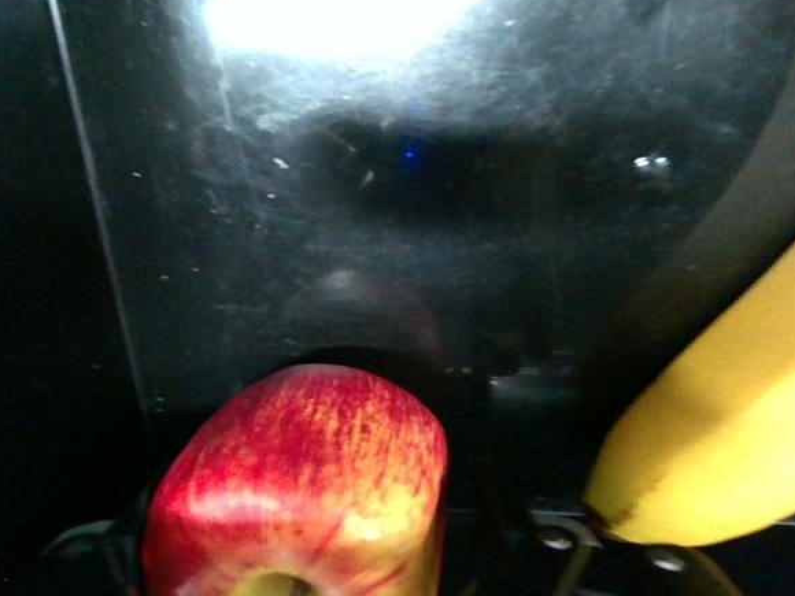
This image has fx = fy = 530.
Prompt: To narrow the gap between the banana @ (699, 466) and the apple @ (303, 492) by nudging only the apple @ (303, 492), which side of the apple @ (303, 492) do you touch, right or left, in the camera's view? Answer in JSON.
Response: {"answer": "left"}

Prompt: If I exchange the positions of the apple @ (303, 492) and the banana @ (699, 466), which way does the banana @ (699, 466) travel in this photo, right or left? Answer in JSON.
Response: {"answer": "left"}

